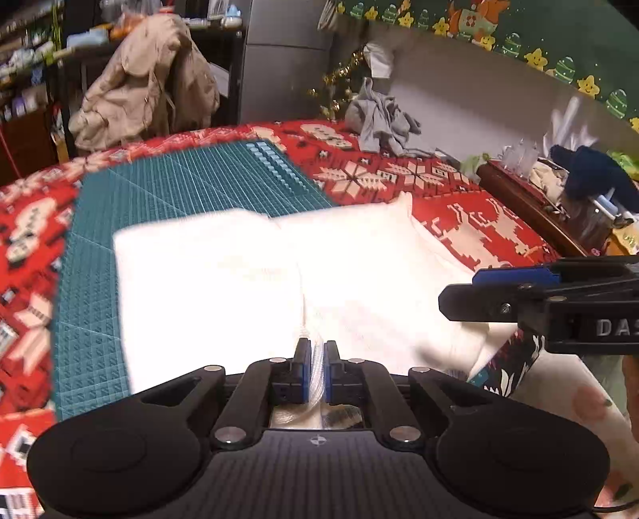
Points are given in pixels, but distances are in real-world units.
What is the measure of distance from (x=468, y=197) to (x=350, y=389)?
1.403 ft

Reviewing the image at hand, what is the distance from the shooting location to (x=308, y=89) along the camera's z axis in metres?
1.476

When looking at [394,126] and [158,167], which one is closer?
[158,167]

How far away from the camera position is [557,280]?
13.7 cm

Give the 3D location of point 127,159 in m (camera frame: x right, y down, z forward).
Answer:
(-0.297, -0.185, 0.366)

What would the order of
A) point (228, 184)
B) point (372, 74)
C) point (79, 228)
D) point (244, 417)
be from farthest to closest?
point (372, 74) > point (228, 184) > point (79, 228) > point (244, 417)

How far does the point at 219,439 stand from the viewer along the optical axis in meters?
0.058

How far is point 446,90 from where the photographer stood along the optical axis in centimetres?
96.2

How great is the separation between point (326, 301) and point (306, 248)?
5.7 centimetres

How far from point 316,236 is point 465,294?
0.151 meters

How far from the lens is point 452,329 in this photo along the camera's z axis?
21.2 centimetres

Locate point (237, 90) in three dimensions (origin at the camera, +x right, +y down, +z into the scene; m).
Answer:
(-0.439, -1.017, 1.326)

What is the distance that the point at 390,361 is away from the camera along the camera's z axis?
0.187 m

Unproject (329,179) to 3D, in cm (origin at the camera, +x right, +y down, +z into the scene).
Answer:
(1.4, -13.2, 38.1)

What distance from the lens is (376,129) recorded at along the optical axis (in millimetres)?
468

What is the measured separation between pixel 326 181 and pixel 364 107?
0.754 feet

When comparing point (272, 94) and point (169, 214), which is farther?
point (272, 94)

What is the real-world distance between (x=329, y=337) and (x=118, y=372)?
14.6cm

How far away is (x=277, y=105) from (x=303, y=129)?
1.215m

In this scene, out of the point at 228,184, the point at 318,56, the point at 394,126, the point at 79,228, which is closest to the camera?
the point at 79,228

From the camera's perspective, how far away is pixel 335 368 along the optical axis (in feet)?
0.365

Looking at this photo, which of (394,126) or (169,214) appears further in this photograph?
(394,126)

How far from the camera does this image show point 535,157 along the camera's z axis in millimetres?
545
